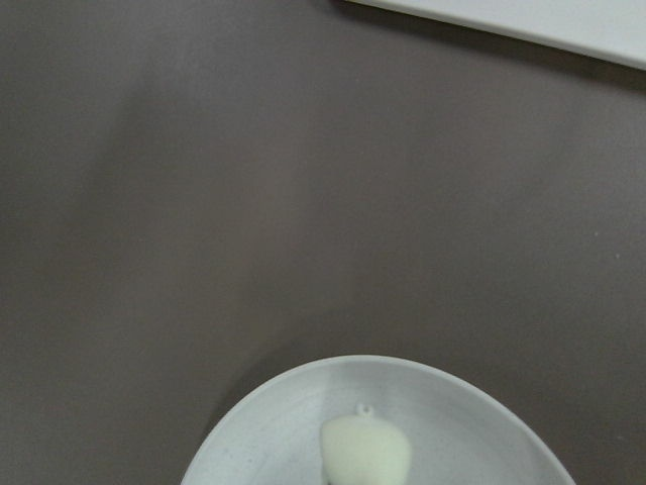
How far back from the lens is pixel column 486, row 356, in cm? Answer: 23.6 cm.
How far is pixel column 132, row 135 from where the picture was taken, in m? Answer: 0.333 m.
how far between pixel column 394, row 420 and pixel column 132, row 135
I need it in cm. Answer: 25.8 cm.
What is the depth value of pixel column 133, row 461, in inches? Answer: 10.5 in.
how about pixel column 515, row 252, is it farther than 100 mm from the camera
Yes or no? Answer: Yes.
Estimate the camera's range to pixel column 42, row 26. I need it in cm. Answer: 39.1 cm.
